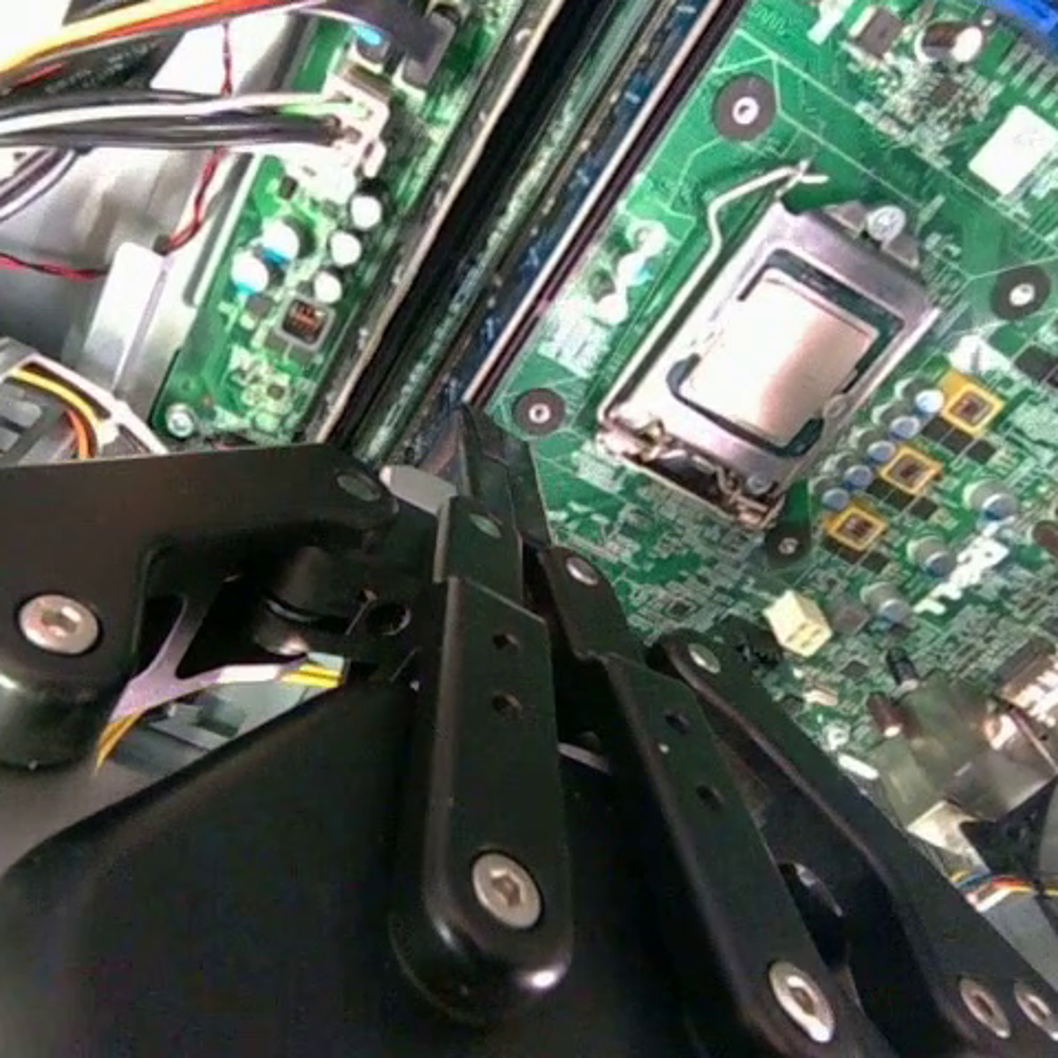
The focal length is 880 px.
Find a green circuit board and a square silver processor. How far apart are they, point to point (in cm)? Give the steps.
Green circuit board: at (274, 340), depth ≈ 19.9 cm
Square silver processor: at (770, 353), depth ≈ 19.1 cm
Offset across the image ≈ 11.0 cm
Depth offset = 19.9 - 19.1 = 0.8 cm
Straight-line distance = sqrt(offset across the image^2 + depth offset^2) = sqrt(11.0^2 + 0.8^2) = 11.0 cm
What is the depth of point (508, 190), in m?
0.180
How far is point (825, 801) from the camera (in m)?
0.102
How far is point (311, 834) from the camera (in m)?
0.071
